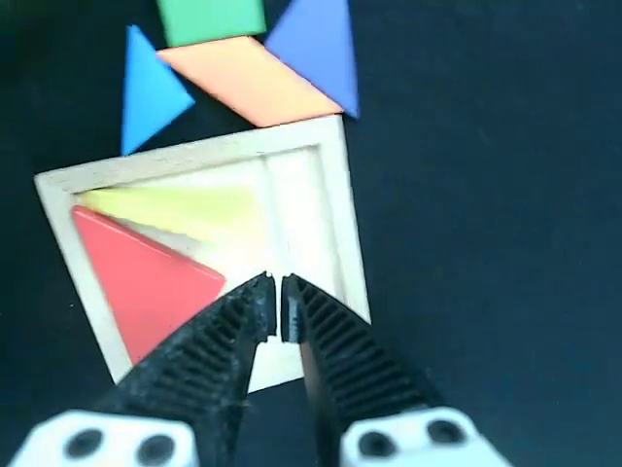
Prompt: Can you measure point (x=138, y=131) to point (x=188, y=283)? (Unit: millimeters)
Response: ~70 millimeters

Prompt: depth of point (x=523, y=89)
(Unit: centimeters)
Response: About 22.6 centimeters from the camera.

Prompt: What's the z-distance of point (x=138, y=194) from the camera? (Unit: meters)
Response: Looks like 0.191 meters.

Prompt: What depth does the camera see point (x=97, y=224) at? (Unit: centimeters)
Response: Roughly 18.8 centimeters.

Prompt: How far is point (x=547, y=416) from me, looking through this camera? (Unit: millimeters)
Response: That's 294 millimeters.

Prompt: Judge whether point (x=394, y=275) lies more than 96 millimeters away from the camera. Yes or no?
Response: Yes.

